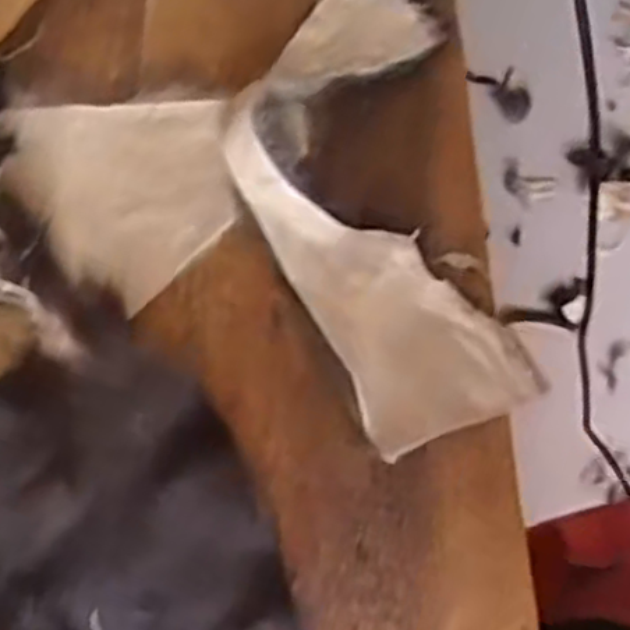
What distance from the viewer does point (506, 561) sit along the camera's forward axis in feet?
1.453

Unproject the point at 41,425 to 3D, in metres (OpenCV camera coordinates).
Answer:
(-0.130, 0.052, 0.415)

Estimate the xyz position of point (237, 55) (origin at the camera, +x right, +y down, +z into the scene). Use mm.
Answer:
(-49, -163, 552)

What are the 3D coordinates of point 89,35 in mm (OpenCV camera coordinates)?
(-142, -178, 547)

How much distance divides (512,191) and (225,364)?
1.113m

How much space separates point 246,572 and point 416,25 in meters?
0.338

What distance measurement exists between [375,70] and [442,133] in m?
0.054

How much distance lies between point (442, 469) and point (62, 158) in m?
0.264

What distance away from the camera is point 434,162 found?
1.766ft

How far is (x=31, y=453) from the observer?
0.408 meters

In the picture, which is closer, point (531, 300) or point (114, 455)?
point (114, 455)

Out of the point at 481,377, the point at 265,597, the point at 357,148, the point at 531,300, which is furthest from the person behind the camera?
the point at 531,300

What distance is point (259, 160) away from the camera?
483 mm

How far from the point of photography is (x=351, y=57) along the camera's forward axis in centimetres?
53.8

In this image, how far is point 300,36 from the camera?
1.806ft

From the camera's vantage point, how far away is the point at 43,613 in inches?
15.48

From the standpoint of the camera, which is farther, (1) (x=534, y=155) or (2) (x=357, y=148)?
(1) (x=534, y=155)

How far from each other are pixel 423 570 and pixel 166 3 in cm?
37.3

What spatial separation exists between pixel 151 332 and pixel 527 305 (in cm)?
109.5

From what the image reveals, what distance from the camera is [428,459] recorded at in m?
0.454

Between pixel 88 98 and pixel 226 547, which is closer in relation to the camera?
pixel 226 547

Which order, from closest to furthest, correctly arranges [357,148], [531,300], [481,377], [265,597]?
[265,597], [481,377], [357,148], [531,300]

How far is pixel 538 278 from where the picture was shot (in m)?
1.487
